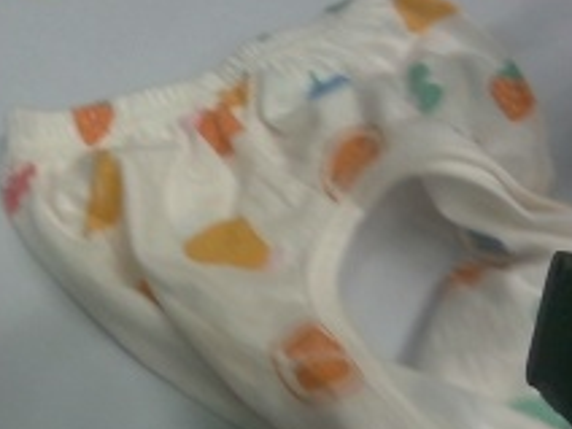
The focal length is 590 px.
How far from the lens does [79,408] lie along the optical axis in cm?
17.5

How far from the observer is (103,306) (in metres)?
0.196

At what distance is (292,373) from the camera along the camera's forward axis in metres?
0.183

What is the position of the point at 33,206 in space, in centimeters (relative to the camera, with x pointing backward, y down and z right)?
(-21.4, -0.3, -9.7)

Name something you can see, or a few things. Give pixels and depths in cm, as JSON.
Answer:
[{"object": "garment", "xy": [333, 263], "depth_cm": 21.0}]

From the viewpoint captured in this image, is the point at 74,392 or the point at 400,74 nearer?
the point at 74,392

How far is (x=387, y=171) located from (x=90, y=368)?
0.129 m

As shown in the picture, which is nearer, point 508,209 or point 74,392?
point 74,392

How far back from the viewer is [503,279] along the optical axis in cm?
22.5

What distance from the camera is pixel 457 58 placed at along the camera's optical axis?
0.281 metres

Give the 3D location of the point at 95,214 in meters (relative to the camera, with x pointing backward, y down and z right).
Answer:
(-0.217, 0.000, -0.073)

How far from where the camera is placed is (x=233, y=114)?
257mm

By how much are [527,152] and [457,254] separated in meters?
0.061

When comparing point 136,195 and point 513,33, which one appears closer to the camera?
point 136,195

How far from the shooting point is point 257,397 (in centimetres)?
18.5

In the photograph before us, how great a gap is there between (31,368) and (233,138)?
0.403 feet

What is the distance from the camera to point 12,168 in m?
0.222

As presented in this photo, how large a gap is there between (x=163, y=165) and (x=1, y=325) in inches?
3.50
